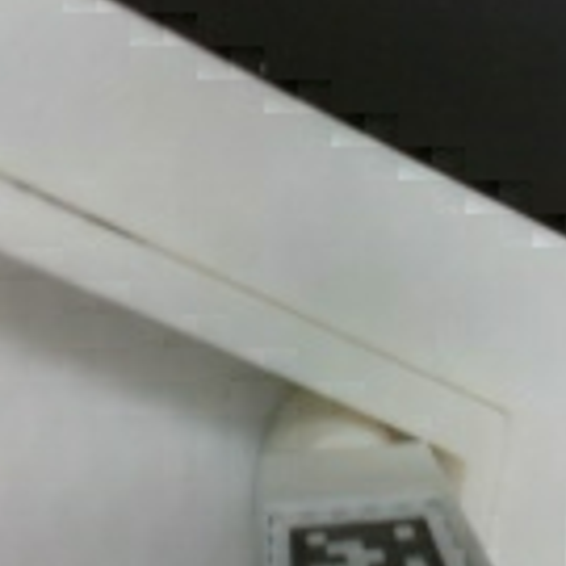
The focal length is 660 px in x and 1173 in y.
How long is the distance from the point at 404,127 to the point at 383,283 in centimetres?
3.5

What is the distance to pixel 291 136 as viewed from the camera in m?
0.115

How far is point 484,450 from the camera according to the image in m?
0.122

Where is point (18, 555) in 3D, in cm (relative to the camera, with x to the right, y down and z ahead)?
(-5.6, 3.3, 14.5)

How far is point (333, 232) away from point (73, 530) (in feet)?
0.230

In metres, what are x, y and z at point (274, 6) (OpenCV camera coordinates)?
(-0.002, -0.033, 0.143)

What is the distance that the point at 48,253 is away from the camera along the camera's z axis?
4.50 inches

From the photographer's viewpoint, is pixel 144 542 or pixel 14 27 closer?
pixel 14 27

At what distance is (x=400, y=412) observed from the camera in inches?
4.74

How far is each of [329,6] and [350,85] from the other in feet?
0.034

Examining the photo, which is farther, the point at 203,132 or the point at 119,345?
the point at 119,345

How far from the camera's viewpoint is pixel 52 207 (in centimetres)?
11.4

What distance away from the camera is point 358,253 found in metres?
0.118

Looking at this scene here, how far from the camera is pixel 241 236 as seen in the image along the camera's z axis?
0.382 ft

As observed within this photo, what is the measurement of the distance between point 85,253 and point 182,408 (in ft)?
0.121

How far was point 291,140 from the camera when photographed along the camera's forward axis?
11.6 centimetres

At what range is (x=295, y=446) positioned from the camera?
5.02 inches

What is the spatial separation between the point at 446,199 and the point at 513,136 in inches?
1.53

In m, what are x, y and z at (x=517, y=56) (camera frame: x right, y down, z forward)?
(0.053, -0.029, 0.146)

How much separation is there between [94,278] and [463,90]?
0.269 feet

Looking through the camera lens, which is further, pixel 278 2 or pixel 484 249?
pixel 278 2
